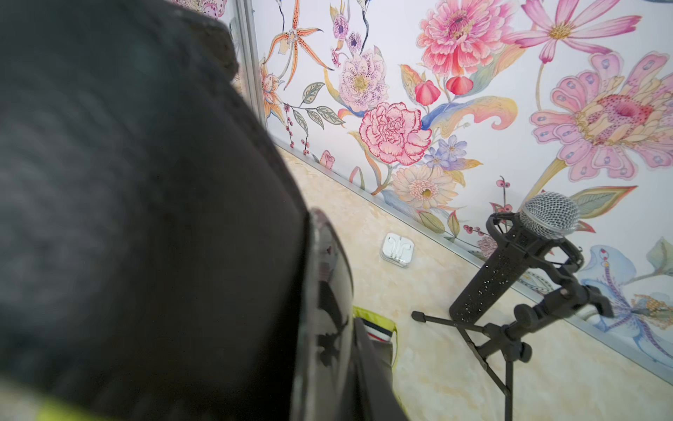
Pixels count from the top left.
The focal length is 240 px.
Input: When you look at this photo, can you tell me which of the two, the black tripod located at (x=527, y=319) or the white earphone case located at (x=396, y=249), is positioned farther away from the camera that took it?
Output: white earphone case
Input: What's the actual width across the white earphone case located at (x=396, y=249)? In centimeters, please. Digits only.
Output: 6.1
